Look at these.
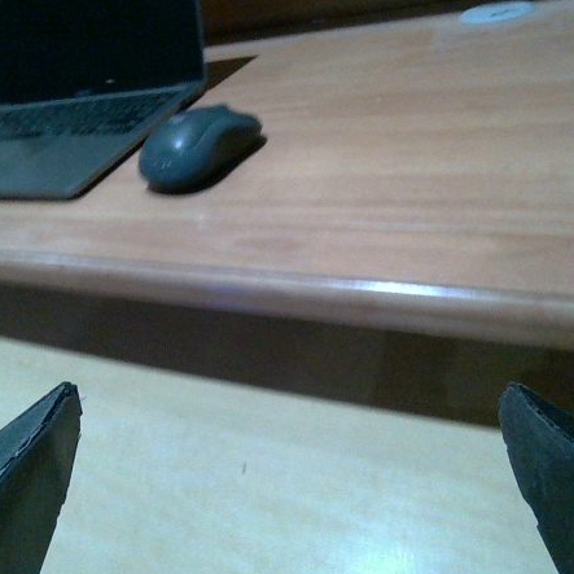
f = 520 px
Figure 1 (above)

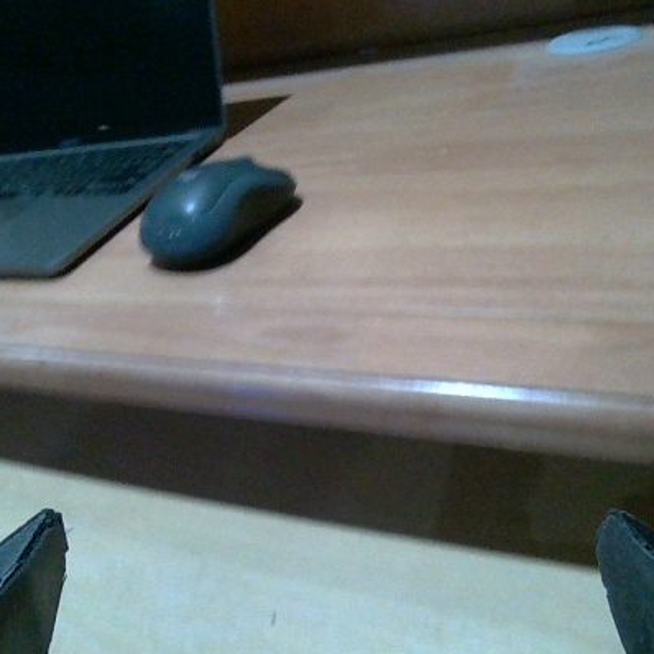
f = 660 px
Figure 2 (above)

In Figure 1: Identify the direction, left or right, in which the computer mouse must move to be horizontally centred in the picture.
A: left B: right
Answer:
B
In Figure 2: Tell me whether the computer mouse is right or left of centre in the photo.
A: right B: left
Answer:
B
